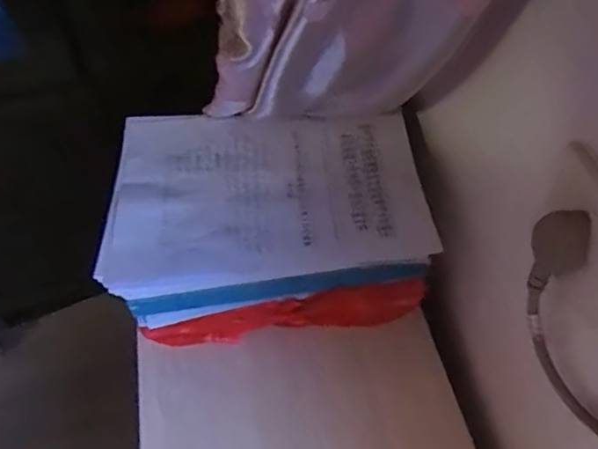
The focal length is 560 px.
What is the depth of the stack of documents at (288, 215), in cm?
60.6
